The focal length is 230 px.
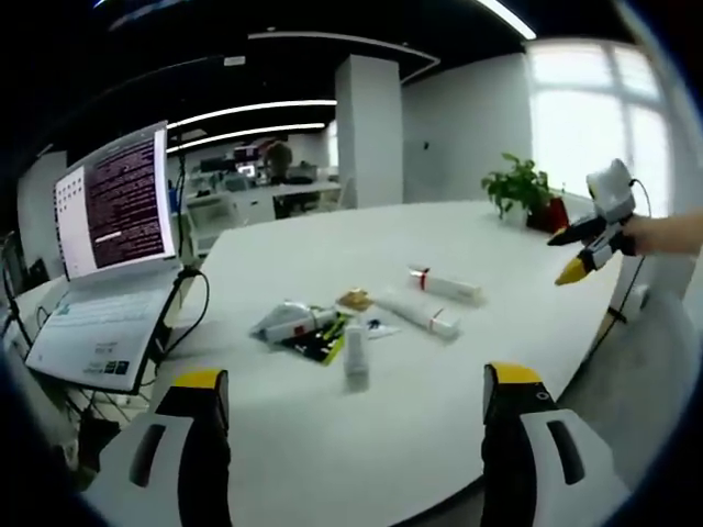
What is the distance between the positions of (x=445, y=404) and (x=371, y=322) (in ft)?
0.63

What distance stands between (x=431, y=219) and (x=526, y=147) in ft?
6.73

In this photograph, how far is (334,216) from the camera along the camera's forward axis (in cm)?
111.6

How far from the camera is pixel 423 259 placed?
24.50 inches

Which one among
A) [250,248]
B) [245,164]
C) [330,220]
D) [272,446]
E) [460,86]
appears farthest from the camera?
[245,164]

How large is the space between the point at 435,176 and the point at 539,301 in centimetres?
335.5

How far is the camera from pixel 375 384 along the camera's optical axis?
0.28m

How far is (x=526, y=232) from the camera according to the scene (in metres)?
0.85

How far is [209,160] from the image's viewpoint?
14.372ft

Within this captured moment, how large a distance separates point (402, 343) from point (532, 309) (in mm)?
297

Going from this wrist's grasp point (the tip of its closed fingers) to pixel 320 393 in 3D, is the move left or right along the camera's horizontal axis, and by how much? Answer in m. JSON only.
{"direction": "left", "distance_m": 0.044}

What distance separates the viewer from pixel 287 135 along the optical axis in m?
5.63

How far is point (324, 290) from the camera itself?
19.64 inches

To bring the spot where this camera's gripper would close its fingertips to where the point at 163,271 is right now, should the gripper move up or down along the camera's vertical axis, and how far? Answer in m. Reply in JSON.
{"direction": "up", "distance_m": 0.035}

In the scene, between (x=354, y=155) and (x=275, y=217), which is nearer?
(x=275, y=217)

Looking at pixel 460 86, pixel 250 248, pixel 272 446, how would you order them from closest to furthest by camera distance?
1. pixel 272 446
2. pixel 250 248
3. pixel 460 86

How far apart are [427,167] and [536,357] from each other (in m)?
3.67

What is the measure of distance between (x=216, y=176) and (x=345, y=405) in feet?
20.35

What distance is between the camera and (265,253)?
715 millimetres

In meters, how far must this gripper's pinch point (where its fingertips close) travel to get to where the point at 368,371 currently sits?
0.20

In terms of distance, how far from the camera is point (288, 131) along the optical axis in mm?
5602

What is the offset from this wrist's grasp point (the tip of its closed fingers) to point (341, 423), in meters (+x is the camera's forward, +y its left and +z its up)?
(0.098, 0.015, -0.135)

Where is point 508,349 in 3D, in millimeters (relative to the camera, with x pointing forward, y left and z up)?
(297, -242, -140)

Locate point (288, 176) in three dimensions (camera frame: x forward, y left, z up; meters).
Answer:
(3.401, 1.076, 1.360)

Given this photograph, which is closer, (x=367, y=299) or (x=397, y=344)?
(x=397, y=344)

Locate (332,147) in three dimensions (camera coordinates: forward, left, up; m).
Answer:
(5.583, 0.637, 3.006)

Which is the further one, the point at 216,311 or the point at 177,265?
the point at 216,311
